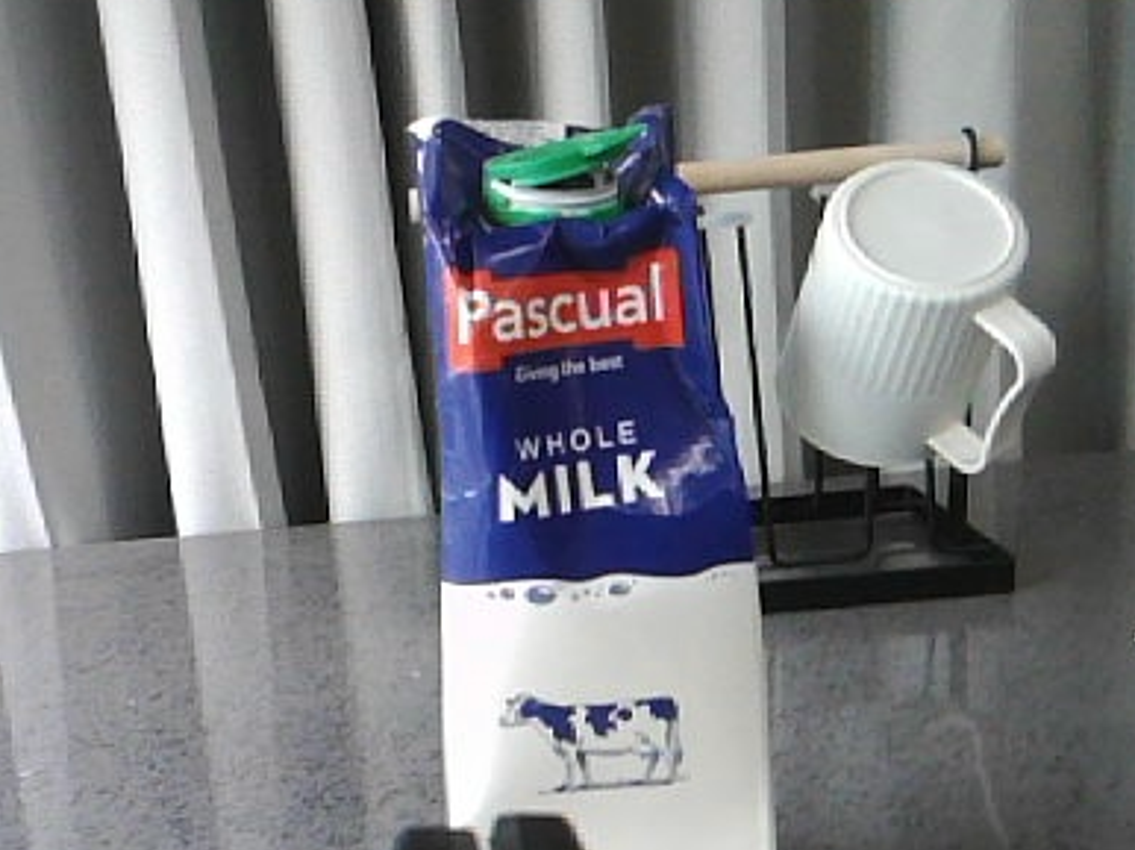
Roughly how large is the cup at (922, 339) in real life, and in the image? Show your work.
True size ≈ 11.7 cm
Edges: (886, 466), (971, 175)
Apparent size = √((971 − 886)² + (466 − 175)²) = 303 px
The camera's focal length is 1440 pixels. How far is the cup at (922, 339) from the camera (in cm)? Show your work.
Distance from the camera = focal length × true size ÷ apparent size = 1440 × 11.7 ÷ 303 = 55.6 cm
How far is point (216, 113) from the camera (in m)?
0.727
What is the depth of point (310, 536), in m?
0.751
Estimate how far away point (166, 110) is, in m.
0.710
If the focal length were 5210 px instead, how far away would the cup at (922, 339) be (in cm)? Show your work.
Distance from the camera = focal length × true size ÷ apparent size = 5210 × 11.7 ÷ 303 = 201.2 cm
